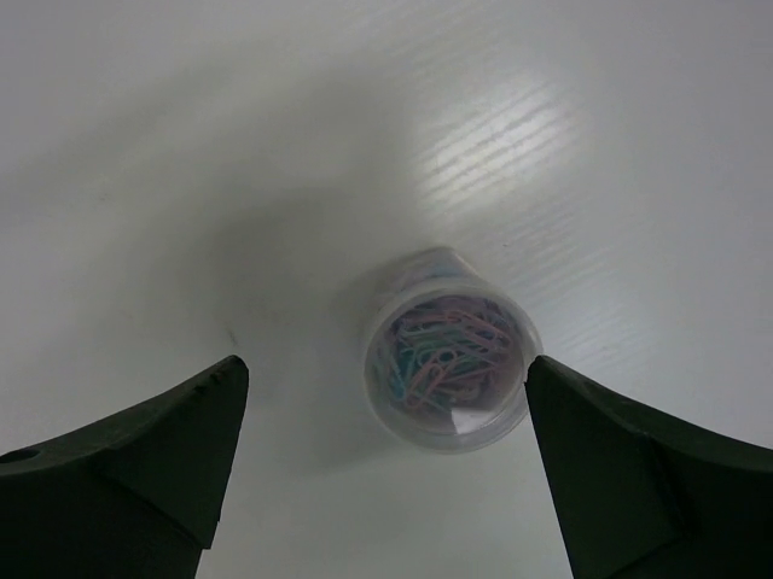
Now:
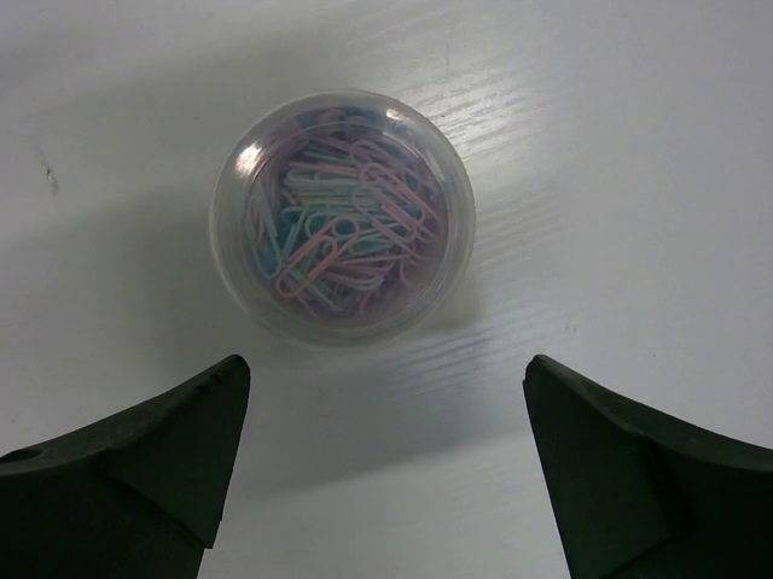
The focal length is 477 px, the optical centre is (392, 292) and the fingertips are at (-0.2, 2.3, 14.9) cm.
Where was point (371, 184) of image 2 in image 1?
[458, 324]
